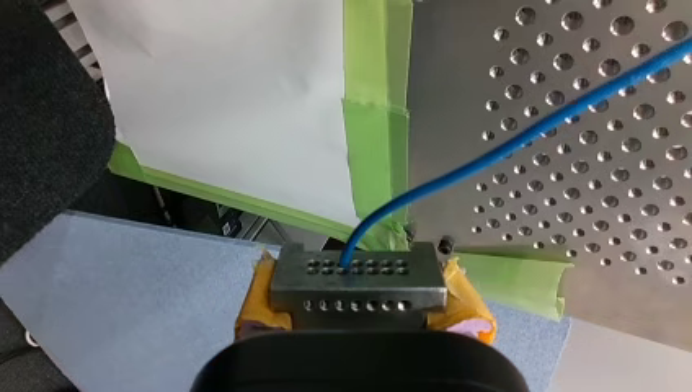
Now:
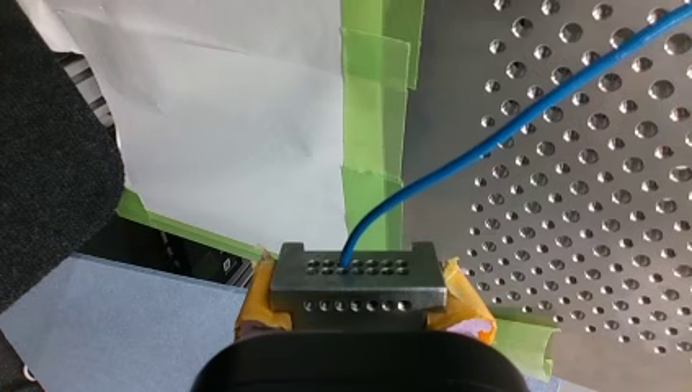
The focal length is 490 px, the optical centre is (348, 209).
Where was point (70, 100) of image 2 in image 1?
[53, 46]
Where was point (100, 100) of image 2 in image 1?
[85, 48]
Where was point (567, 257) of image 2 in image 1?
[583, 184]
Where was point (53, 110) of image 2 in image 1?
[35, 57]
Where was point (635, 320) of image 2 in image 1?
[653, 250]
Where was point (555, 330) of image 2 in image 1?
[568, 266]
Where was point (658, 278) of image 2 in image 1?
[680, 201]
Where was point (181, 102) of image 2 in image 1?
[170, 39]
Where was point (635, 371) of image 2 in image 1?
[651, 304]
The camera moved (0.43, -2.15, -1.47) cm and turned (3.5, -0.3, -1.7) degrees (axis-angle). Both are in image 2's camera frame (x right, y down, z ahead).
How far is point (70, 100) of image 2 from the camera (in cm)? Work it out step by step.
Same point in image 1: (53, 46)
Lens distortion: small
Corrected for the turn = (53, 46) rotated by (-3.5, 0.3, 1.7) degrees = (66, 71)
Disparity in y = 71 - 100 = -29 px
Pixels from centre = 71 - 209 = -138 px
Depth = (focal length · move down - pixels from centre · move ahead) / disparity = (490 · (-2.15) - (-138) · (-1.47)) / (-29) = (-1053.5 - 202.86) / (-29) = -1256.36 / (-29) = 43.3 cm
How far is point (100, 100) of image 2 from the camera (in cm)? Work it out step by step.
Same point in image 1: (85, 48)
Lens distortion: small
Corrected for the turn = (85, 48) rotated by (-3.5, 0.3, 1.7) degrees = (97, 73)
Disparity in y = 73 - 100 = -27 px
Pixels from centre = 73 - 209 = -136 px
Depth = (focal length · move down - pixels from centre · move ahead) / disparity = (490 · (-2.15) - (-136) · (-1.47)) / (-27) = (-1053.5 - 199.92) / (-27) = -1253.42 / (-27) = 46.4 cm
